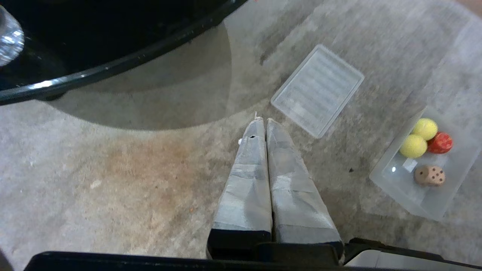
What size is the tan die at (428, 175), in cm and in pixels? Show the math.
Physical span ≈ 5.7 cm
Edge pixels: (428, 186), (429, 165)
Span in the image = √((429 − 428)² + (186 − 165)²) = 21 px
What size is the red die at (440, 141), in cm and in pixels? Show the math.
Physical span ≈ 6.4 cm
Edge pixels: (440, 131), (440, 154)
Span in the image = 154 − 131 = 23 px
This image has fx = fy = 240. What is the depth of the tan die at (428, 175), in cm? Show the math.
Depth = focal length × physical span ÷ span in the image = 240 × 5.7 ÷ 21 = 65.1 cm
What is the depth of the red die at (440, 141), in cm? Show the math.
Depth = focal length × physical span ÷ span in the image = 240 × 6.4 ÷ 23 = 66.8 cm
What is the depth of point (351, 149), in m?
0.71
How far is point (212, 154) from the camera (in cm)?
67.1
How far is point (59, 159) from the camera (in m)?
0.64
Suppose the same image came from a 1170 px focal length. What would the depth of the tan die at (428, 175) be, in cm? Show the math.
Depth = focal length × physical span ÷ span in the image = 1170 × 5.7 ÷ 21 = 317.6 cm
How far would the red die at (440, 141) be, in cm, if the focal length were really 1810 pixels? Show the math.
Depth = focal length × physical span ÷ span in the image = 1810 × 6.4 ÷ 23 = 503.7 cm
